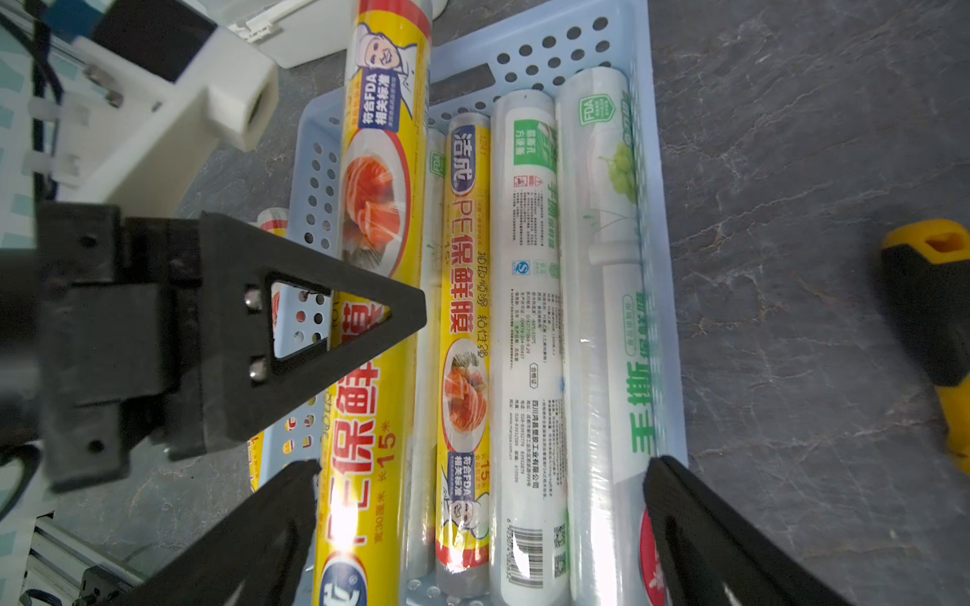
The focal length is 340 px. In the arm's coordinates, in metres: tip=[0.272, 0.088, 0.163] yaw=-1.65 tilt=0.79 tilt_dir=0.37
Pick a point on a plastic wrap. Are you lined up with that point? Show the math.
Plastic wrap: pixel (611, 421)
Going straight down, the gripper lands at: (561, 431)
Gap right in the image ≈ 0.030 m
Gap up in the image ≈ 0.007 m
Image right, in the arm's axes = (cos(yaw), sin(yaw)) = (cos(-1.65), sin(-1.65)) = (-0.079, -0.997)
Image up, in the arm's axes = (-sin(yaw), cos(yaw)) = (0.997, -0.079)
Move = gap right × image right + gap up × image up = 0.030 × (-0.079, -0.997) + 0.007 × (0.997, -0.079) = (0.005, -0.030) m
Target = tip + move = (0.272, 0.088) + (0.005, -0.030) = (0.277, 0.058) m
Distance to move = √(0.005² + (-0.030)²) = 0.030 m
Lined up (within 0.02 m)? 0.030 ≥ 0.02, so no
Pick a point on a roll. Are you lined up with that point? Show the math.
Roll: pixel (530, 558)
Going straight down, the gripper lands at: (561, 431)
Gap right in the image ≈ -0.018 m
Gap up in the image ≈ -0.063 m
Image right, in the arm's axes = (cos(yaw), sin(yaw)) = (cos(-1.65), sin(-1.65)) = (-0.079, -0.997)
Image up, in the arm's axes = (-sin(yaw), cos(yaw)) = (0.997, -0.079)
Move = gap right × image right + gap up × image up = -0.018 × (-0.079, -0.997) + (-0.063) × (0.997, -0.079) = (-0.061, 0.023) m
Target = tip + move = (0.272, 0.088) + (-0.061, 0.023) = (0.211, 0.111) m
Distance to move = √((-0.061)² + 0.023²) = 0.065 m
Lined up (within 0.02 m)? 0.065 ≥ 0.02, so no
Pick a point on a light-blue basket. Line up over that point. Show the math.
Light-blue basket: pixel (567, 36)
Going straight down, the gripper lands at: (561, 431)
Gap right in the image ≈ 0.023 m
Gap up in the image ≈ 0.219 m
Image right, in the arm's axes = (cos(yaw), sin(yaw)) = (cos(-1.65), sin(-1.65)) = (-0.079, -0.997)
Image up, in the arm's axes = (-sin(yaw), cos(yaw)) = (0.997, -0.079)
Move = gap right × image right + gap up × image up = 0.023 × (-0.079, -0.997) + 0.219 × (0.997, -0.079) = (0.217, -0.040) m
Target = tip + move = (0.272, 0.088) + (0.217, -0.040) = (0.489, 0.048) m
Distance to move = √(0.217² + (-0.040)²) = 0.221 m
Lined up already (within 0.02 m)? 0.221 ≥ 0.02, so no
